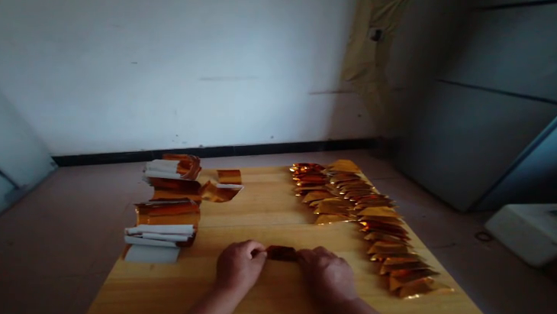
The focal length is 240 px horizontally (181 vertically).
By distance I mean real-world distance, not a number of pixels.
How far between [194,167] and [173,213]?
215mm

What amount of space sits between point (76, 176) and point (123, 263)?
1.776 meters

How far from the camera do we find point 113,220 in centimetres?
167.9

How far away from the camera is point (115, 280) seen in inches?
15.22

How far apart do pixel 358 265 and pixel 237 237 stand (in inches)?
9.43

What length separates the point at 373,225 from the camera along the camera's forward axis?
0.533 meters

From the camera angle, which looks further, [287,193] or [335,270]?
[287,193]

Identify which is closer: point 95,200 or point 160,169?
point 160,169

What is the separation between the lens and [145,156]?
1842 millimetres

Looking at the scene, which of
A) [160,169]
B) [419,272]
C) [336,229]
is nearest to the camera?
[419,272]

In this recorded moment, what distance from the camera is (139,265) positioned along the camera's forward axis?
0.416m

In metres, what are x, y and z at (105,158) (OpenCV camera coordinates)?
(-1.375, 0.018, 1.782)

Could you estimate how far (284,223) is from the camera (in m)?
0.533

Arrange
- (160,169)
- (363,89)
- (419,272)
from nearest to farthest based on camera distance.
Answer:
(419,272), (160,169), (363,89)

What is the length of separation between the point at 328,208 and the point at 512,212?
1.031m

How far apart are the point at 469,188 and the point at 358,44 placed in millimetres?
1150

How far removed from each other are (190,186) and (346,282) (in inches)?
17.68

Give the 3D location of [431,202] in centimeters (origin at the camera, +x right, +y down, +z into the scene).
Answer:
(82.9, 33.2, 138.5)

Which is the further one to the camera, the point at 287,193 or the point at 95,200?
the point at 95,200

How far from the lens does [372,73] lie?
1.557 m

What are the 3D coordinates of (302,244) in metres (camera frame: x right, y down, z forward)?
(0.048, 0.232, 0.475)

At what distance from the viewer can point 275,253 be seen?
43.1 centimetres

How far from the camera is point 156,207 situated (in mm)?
513
